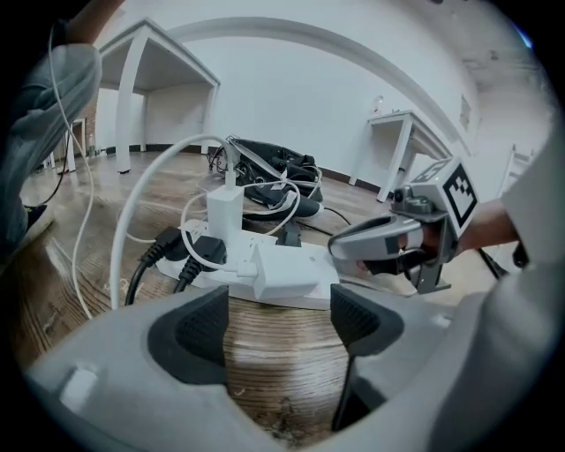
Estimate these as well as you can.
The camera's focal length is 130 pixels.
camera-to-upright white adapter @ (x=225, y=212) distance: 13.2 cm
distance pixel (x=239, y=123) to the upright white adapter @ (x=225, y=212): 142.9 cm
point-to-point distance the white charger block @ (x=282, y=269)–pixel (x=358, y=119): 169.4 cm
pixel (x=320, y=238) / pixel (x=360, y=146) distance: 151.2 cm
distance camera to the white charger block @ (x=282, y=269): 10.8 cm
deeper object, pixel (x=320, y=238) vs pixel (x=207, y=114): pixel (x=207, y=114)
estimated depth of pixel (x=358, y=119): 107.7 cm
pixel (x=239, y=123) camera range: 110.6 cm
